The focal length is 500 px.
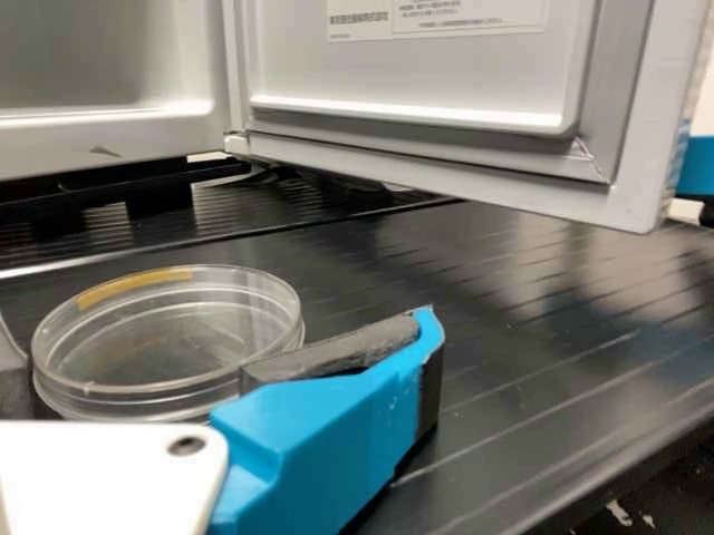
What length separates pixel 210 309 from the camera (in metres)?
0.230

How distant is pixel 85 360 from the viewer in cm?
19.1

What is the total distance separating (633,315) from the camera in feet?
0.799

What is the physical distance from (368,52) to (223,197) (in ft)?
0.676

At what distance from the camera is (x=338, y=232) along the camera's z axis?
14.37 inches

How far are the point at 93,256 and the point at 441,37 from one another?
245 millimetres

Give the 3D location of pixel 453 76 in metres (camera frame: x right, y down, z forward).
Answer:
(0.055, -0.103, 0.277)

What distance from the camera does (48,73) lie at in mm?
557

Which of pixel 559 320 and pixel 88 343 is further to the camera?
pixel 559 320

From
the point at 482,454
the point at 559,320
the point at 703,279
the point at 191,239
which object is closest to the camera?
the point at 482,454

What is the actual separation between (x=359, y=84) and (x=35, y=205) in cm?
22.3

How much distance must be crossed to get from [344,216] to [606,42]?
0.752 ft

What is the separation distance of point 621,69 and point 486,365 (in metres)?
0.139

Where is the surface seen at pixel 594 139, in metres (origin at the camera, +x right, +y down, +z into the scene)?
(0.111, -0.057, 0.232)

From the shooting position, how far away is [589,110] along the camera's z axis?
0.753 feet

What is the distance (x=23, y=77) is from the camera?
54.1cm

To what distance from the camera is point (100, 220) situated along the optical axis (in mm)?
389

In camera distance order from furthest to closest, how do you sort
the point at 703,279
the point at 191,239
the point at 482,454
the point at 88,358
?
the point at 191,239, the point at 703,279, the point at 88,358, the point at 482,454

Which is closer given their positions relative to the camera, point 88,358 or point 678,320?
point 88,358

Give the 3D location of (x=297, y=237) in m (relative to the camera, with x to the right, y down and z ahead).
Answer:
(-0.039, -0.018, 0.351)

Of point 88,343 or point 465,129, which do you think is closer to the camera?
point 88,343

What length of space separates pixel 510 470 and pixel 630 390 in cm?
7.0

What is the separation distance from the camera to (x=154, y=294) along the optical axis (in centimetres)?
22.6
